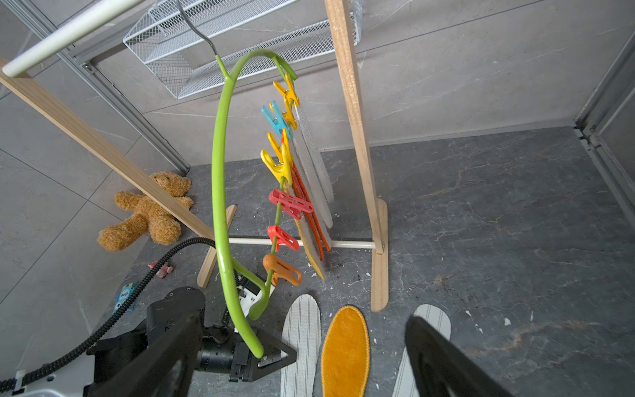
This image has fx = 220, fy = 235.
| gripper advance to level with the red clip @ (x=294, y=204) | 18.0 cm |
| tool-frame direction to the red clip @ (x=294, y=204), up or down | Down |
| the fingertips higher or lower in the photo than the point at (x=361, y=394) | Higher |
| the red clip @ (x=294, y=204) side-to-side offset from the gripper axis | Left by 1.6 cm |
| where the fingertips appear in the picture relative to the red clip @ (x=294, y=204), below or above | Below |
